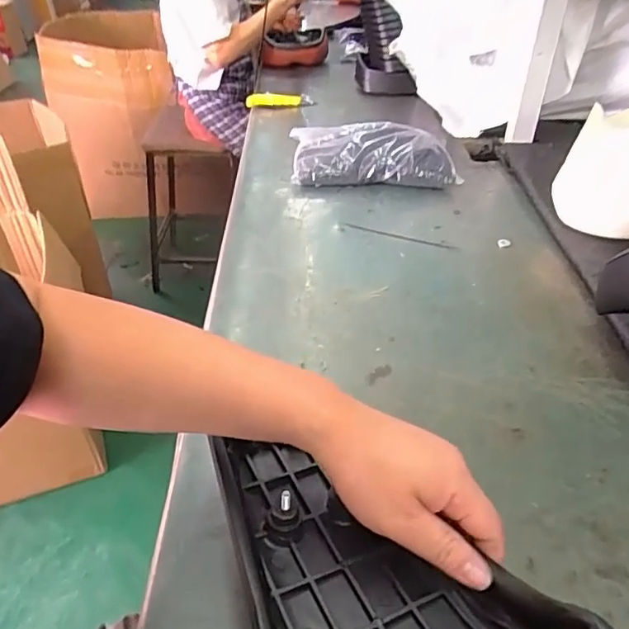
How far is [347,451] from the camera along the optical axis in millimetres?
336

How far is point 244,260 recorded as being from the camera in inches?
29.16

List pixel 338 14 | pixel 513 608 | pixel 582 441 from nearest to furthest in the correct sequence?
1. pixel 513 608
2. pixel 582 441
3. pixel 338 14

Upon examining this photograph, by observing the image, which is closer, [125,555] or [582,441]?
[582,441]

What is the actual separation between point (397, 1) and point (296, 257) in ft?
1.727

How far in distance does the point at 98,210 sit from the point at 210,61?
1178mm

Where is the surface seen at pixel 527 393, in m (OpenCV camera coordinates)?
(0.216, 0.080, 0.552)

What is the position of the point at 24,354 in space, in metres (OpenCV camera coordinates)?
(-0.157, 0.022, 0.295)

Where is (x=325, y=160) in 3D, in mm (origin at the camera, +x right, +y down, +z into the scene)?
(19, -261, 923)

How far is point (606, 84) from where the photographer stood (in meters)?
1.003

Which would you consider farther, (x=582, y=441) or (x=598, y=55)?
(x=598, y=55)

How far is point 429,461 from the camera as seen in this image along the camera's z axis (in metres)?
0.330

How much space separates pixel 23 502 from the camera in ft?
4.300

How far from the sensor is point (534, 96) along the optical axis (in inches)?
36.91

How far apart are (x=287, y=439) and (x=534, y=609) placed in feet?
0.560

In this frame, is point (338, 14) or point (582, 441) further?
point (338, 14)

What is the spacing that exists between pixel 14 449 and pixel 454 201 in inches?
41.61

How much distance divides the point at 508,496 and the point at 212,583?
0.812 ft

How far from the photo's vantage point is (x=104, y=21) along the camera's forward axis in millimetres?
2288

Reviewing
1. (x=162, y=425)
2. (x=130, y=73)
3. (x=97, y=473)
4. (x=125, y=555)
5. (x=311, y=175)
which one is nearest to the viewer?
(x=162, y=425)

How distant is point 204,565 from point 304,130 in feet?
2.766

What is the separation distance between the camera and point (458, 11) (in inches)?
35.05

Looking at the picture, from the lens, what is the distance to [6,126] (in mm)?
1586
